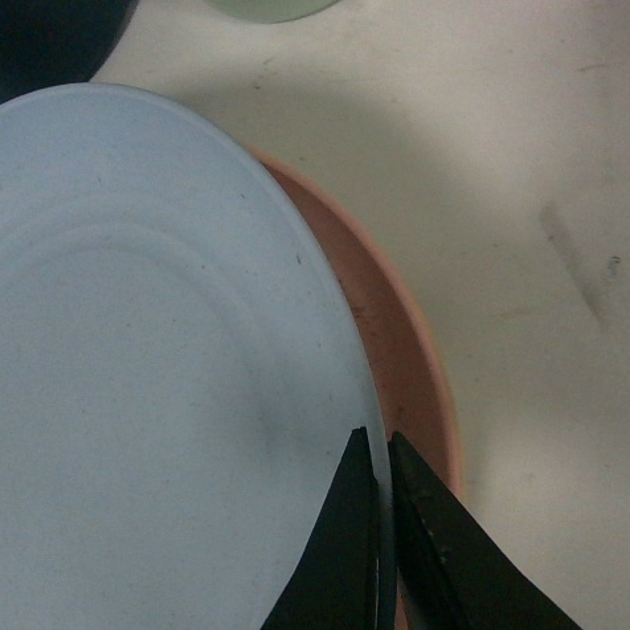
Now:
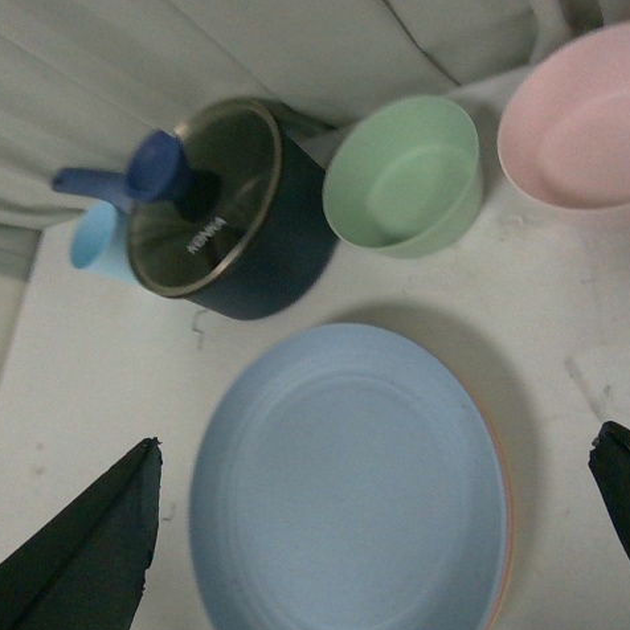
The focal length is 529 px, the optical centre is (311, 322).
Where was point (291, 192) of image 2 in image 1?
out of view
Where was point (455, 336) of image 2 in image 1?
[346, 166]
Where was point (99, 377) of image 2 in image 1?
out of view
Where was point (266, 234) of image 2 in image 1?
out of view
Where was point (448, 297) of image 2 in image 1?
[335, 94]
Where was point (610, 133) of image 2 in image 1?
out of view
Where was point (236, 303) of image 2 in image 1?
out of view
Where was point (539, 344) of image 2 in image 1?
[496, 182]
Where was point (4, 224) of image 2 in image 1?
out of view
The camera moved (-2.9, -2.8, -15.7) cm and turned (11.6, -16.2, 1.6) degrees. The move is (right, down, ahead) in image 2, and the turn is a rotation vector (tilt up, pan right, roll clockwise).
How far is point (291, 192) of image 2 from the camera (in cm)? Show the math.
Match in image 1: out of view, so can't triangulate
Depth by eye ≈ 37.3 cm
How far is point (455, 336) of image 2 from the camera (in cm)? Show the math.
Match in image 1: (346, 166)
Lens distortion: small
Without the rotation = (346, 166) rotated by (-11.6, 16.2, -1.6) degrees = (496, 269)
Shift in y = 269 - 336 = -67 px
Pixels from centre = 269 - 322 = -53 px
Depth = (focal length × move down - pixels from centre × move ahead) / shift = (529 × (-2.8) - (-53) × (-15.7)) / (-67) = (-1481.2 - 832.1) / (-67) = -2313.3 / (-67) = 34.5 cm
